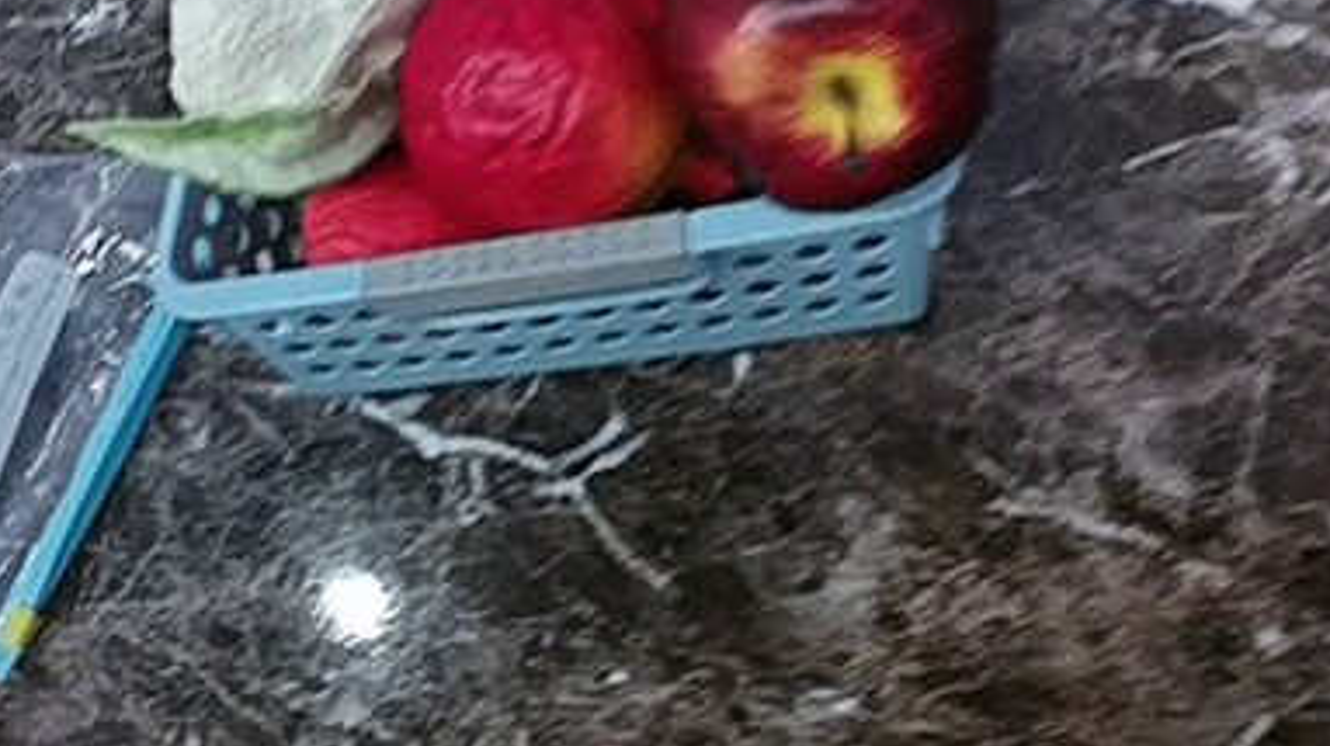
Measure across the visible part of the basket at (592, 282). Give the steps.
Actual span ≈ 20.4 cm
Edge pixels: (157, 290), (928, 273)
Span in pixels = sqrt((928 - 157)^2 + (290 - 273)^2) = 771 px
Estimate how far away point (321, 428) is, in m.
0.370
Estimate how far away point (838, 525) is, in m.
0.306
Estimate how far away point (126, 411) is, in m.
0.383
